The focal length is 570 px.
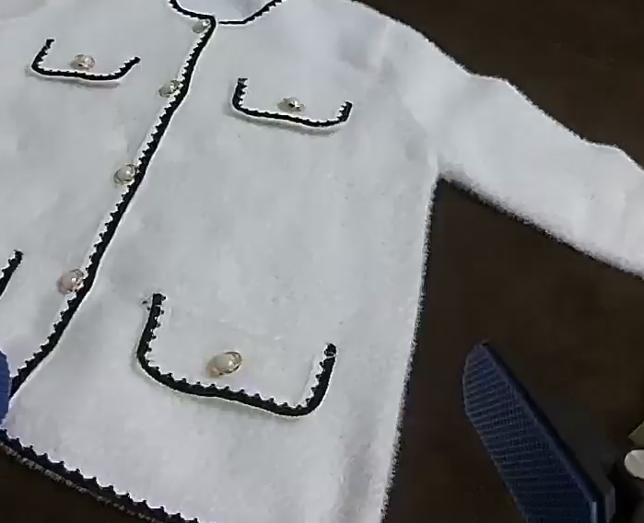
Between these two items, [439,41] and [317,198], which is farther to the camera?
[439,41]

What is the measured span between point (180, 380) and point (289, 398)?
72 millimetres

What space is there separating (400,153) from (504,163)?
0.360 feet

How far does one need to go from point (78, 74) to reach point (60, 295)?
24.1 centimetres

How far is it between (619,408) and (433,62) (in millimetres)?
395

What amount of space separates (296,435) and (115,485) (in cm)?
11.7

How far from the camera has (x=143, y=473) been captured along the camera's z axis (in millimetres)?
317

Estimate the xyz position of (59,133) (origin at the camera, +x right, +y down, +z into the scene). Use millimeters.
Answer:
(-231, -111, 451)

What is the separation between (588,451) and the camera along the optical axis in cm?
8.1

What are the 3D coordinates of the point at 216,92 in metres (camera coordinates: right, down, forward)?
(-0.097, -0.159, 0.508)

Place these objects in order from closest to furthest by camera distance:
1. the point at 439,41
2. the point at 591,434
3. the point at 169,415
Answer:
the point at 591,434 → the point at 169,415 → the point at 439,41

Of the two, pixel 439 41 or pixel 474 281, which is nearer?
pixel 474 281

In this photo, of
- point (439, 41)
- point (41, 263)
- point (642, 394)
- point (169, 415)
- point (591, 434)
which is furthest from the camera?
point (439, 41)

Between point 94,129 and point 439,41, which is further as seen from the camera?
point 439,41

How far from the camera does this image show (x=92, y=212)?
0.417 metres

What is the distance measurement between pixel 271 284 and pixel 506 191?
0.244 meters

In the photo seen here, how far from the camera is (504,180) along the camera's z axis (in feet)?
1.684

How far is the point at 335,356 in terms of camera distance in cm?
38.8

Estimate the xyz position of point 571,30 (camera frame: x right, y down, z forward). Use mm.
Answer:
(366, -308, 698)

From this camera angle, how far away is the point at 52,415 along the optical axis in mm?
319

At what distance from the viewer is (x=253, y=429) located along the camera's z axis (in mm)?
349

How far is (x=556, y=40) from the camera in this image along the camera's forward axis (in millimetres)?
677

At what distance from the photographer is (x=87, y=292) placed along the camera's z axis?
378 millimetres
